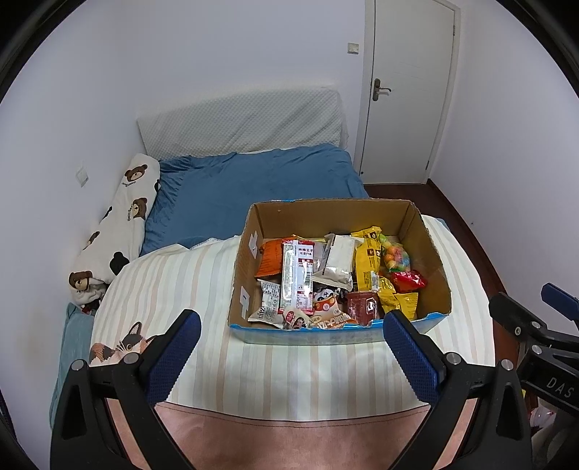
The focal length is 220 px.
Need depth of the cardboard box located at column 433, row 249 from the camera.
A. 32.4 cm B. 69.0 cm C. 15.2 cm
A.

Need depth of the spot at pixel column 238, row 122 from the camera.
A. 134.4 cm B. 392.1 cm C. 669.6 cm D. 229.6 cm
A.

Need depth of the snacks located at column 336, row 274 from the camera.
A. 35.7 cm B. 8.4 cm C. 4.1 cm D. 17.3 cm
A.

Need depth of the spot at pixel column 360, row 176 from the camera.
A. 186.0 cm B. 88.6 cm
A.

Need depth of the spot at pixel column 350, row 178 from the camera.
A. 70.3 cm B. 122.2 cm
B.

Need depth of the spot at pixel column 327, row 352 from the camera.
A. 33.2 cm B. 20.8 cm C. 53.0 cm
A.

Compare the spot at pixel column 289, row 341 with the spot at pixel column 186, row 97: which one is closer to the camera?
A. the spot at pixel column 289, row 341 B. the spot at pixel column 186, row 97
A.

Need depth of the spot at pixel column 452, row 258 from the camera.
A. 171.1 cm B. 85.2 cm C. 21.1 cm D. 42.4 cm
D.

